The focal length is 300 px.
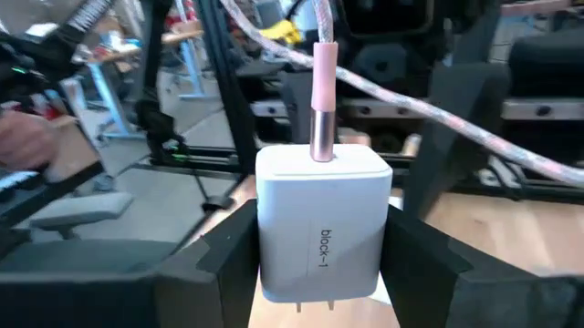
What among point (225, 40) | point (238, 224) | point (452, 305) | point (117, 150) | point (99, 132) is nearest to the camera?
point (452, 305)

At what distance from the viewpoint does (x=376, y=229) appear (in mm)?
87

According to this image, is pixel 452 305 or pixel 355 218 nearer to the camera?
pixel 452 305

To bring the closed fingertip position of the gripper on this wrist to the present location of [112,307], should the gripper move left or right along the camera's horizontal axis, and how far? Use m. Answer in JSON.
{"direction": "left", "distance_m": 0.031}

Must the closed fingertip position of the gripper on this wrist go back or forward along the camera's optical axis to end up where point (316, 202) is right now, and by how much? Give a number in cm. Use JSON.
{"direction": "back", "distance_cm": 2.6}

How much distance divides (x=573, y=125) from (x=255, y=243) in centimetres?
16.3

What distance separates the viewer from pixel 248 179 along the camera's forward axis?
57.6cm

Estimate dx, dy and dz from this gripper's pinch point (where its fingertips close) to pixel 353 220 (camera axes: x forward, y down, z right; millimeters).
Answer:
(-24, -2, 8)

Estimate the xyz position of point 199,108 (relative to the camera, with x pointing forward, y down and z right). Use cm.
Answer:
(362.3, -64.9, -111.7)

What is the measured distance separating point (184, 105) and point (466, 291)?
4.13 m

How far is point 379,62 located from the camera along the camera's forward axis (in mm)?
169

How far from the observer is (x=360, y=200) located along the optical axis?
0.08 meters

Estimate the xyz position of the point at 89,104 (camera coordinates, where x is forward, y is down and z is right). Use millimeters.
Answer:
(3424, -671, -2342)

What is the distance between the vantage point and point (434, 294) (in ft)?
0.22

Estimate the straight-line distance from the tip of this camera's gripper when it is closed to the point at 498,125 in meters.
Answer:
0.10

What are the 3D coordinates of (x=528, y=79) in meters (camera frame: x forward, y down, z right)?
(0.139, -0.039, 0.113)

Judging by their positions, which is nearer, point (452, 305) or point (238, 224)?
point (452, 305)

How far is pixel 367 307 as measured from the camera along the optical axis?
30.8 centimetres

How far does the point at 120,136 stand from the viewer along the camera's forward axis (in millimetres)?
3201

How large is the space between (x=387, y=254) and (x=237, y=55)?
45.3cm

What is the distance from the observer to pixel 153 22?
626 millimetres

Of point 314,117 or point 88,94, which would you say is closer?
point 314,117

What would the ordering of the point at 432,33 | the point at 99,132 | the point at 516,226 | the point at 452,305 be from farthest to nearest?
the point at 99,132 > the point at 516,226 > the point at 432,33 > the point at 452,305

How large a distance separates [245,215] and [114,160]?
2.91 m

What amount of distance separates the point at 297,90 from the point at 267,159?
94 mm

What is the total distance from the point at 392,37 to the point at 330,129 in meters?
0.11

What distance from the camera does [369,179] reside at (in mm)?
82
